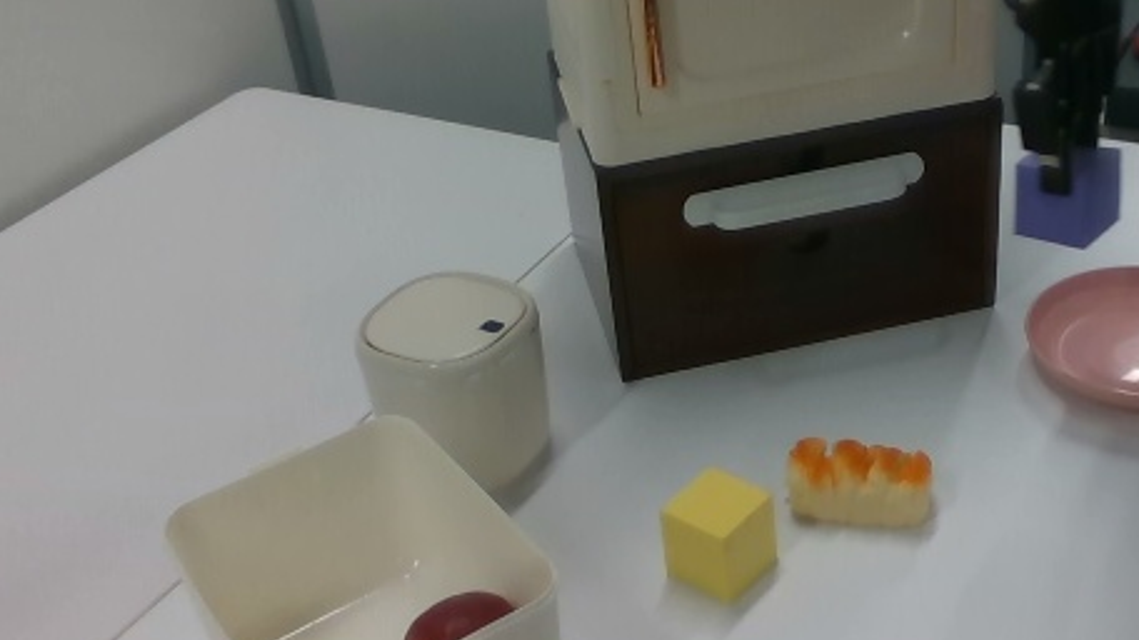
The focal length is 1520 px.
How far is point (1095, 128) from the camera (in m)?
1.157
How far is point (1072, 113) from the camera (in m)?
1.096
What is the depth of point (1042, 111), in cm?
107.0
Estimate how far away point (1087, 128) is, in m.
1.160
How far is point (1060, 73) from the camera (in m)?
1.076
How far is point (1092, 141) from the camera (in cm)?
116.3
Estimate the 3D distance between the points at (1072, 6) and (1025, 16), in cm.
3.8
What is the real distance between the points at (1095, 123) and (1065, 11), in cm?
13.0
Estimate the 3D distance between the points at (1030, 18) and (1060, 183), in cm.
12.8
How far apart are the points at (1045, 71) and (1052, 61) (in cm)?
1.1
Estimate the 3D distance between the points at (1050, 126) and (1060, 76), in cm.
3.6
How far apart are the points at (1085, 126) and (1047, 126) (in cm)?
9.7
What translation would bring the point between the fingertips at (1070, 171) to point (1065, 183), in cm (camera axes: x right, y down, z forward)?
-1.1, 1.1, -2.9
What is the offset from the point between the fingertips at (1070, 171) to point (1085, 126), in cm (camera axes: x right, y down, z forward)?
1.2, -3.4, 0.3
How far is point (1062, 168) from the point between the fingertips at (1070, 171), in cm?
3.8
